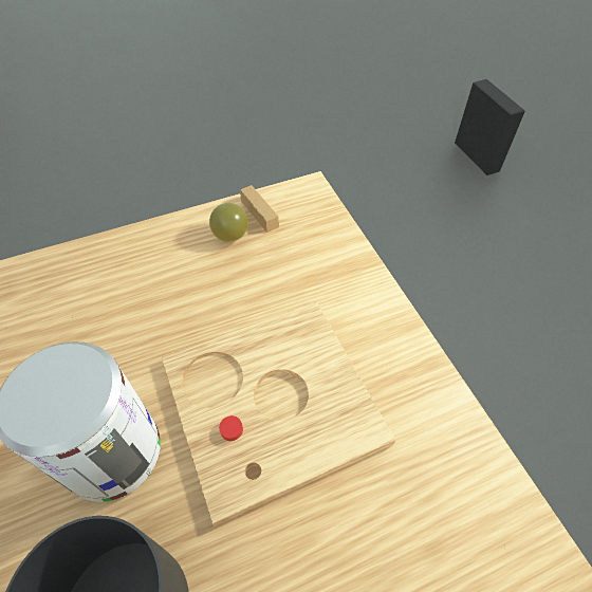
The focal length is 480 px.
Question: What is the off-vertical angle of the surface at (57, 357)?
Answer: Approx. 90°.

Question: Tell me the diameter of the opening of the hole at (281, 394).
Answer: Approx. 45 mm.

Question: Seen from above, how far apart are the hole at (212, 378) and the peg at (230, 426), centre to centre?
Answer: Approx. 48 mm.

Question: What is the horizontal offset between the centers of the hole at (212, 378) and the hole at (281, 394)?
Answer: Approx. 59 mm.

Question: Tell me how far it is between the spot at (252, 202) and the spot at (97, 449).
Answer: Approx. 306 mm.

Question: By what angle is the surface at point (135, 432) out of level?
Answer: Approx. 90°.

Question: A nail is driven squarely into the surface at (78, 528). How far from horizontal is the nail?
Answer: Approx. 1°.

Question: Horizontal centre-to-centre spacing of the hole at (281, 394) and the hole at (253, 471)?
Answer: Approx. 64 mm.

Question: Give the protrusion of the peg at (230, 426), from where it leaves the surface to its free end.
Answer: Approx. 7 mm.

